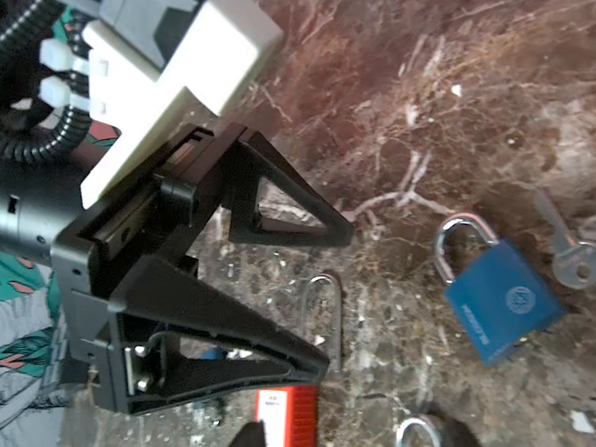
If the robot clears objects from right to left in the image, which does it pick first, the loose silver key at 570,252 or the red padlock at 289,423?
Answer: the loose silver key
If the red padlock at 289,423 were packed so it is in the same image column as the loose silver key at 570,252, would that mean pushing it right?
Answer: yes
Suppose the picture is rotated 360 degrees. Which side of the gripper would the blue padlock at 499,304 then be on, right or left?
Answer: right
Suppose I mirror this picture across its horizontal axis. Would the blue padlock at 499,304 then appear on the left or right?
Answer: right
